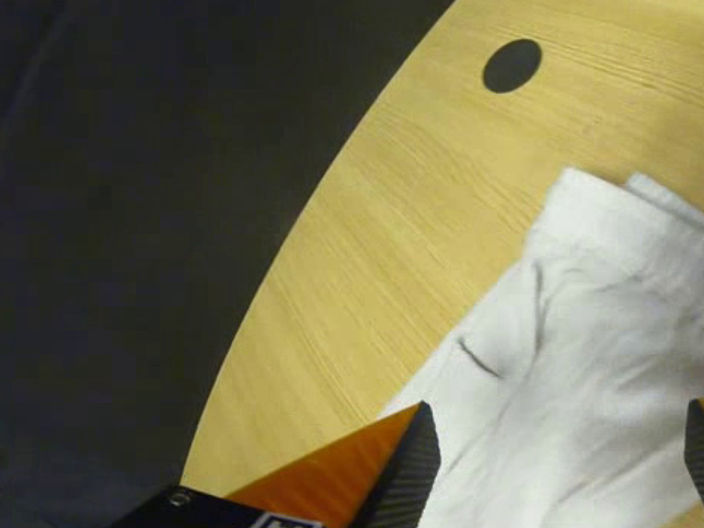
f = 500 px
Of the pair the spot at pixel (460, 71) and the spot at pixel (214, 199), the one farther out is the spot at pixel (214, 199).
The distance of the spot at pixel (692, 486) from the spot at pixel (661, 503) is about 2 cm.
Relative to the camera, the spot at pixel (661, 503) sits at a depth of 18 cm.
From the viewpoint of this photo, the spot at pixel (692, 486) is 17 cm away.
